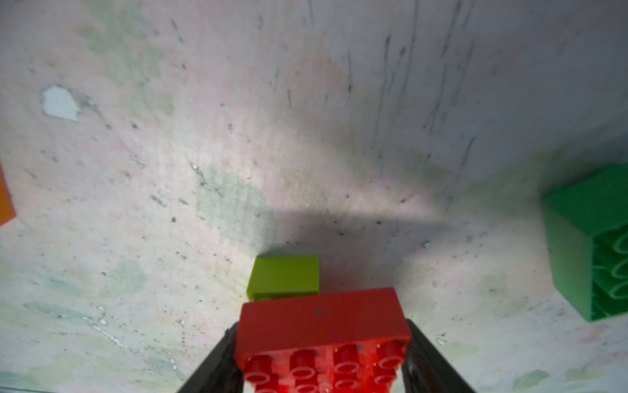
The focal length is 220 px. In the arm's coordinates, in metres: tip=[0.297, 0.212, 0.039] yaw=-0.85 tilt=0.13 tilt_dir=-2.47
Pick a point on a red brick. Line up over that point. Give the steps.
Red brick: at (323, 316)
Spot straight below the gripper: (318, 329)
Gap right in the image ~ 0.002 m
Gap up in the image ~ 0.019 m
Image right, in the arm's axes = (cos(yaw), sin(yaw)) = (cos(-0.85), sin(-0.85)) = (0.660, -0.751)
Image up, in the arm's axes = (-sin(yaw), cos(yaw)) = (0.751, 0.660)
Move = gap right * image right + gap up * image up = 0.002 * (0.660, -0.751) + 0.019 * (0.751, 0.660) = (0.016, 0.011) m
Target = tip + move = (0.297, 0.212) + (0.016, 0.011) = (0.313, 0.223) m
Distance to move = sqrt(0.016**2 + 0.011**2) = 0.019 m
Lined up already (within 0.02 m)? 0.019 < 0.02, so yes
